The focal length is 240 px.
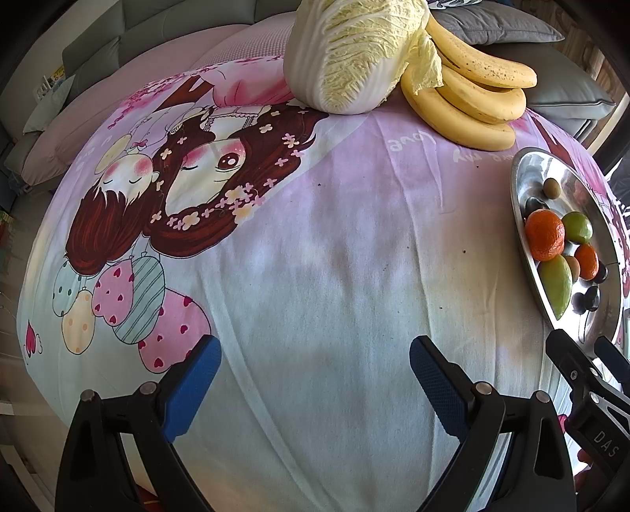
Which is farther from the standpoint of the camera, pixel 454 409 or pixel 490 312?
pixel 490 312

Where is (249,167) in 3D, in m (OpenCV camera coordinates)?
(-0.056, -0.090, 0.191)

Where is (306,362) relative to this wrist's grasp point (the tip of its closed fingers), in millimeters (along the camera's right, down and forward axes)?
(-4, 20, 8)

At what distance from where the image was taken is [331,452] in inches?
4.65

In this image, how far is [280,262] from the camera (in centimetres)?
16.1

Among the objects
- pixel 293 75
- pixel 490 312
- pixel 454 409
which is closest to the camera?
pixel 454 409

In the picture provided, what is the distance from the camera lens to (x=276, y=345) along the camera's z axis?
0.470 ft

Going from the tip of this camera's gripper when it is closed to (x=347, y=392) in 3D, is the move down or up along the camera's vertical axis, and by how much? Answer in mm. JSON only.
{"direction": "down", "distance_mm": 38}

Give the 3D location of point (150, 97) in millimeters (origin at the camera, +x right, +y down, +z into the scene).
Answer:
(-283, -300, 262)

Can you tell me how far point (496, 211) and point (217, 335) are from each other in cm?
24.7

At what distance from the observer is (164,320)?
150 millimetres

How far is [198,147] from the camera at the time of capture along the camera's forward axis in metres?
0.202

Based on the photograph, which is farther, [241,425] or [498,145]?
[498,145]

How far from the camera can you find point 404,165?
0.597 ft

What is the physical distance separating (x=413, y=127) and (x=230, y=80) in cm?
26.1

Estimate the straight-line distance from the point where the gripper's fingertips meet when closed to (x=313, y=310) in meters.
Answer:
0.022

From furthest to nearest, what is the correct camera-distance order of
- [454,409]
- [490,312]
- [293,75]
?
1. [293,75]
2. [490,312]
3. [454,409]

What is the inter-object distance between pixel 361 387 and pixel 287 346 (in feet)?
0.170

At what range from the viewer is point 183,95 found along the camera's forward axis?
0.802 ft

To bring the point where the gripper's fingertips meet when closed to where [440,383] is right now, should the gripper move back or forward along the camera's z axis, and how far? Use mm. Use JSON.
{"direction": "back", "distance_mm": 52}

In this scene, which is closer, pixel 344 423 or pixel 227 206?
pixel 344 423

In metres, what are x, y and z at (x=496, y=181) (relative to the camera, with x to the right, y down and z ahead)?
(0.180, -0.088, 0.176)

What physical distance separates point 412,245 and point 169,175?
8.98 inches

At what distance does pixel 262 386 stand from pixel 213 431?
50 mm

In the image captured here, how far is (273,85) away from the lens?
0.784ft

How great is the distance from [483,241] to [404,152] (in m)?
0.102

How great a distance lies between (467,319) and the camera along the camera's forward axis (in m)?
0.140
